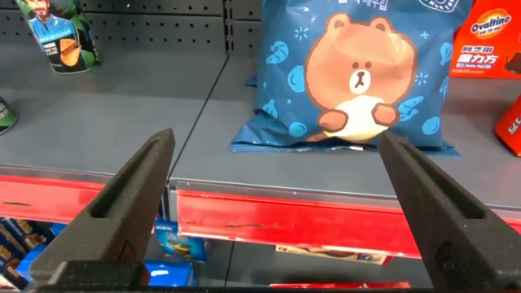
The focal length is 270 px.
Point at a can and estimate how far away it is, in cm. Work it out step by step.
Position in the image: (57, 21)
Edges: (38, 41), (86, 20)
Size in the image = sqrt((86 - 38)^2 + (41 - 20)^2) = 52 px
Actual size ≈ 6.9 cm
Depth = focal length * actual size / size in the image = 270 * 6.9 / 52 = 35.8 cm
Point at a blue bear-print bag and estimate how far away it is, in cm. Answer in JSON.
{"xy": [355, 54], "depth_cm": 20.3}
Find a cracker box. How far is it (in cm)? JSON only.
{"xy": [487, 44], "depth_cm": 35.5}
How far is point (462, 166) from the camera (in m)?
0.242
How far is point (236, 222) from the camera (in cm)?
22.5
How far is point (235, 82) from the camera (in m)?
0.375
